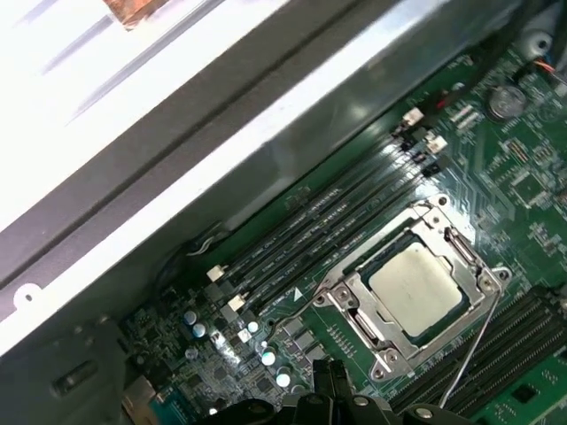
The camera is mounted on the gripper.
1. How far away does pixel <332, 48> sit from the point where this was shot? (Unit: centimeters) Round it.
Looks like 7 cm.
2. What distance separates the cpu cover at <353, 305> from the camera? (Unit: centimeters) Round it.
21 cm.
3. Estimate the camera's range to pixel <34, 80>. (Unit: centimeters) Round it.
25 cm from the camera.
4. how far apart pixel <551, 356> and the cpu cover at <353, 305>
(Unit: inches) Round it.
Best guess: 4 in.
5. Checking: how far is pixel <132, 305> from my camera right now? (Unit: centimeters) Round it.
Roughly 20 cm.
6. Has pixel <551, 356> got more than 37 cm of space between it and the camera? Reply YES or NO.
NO
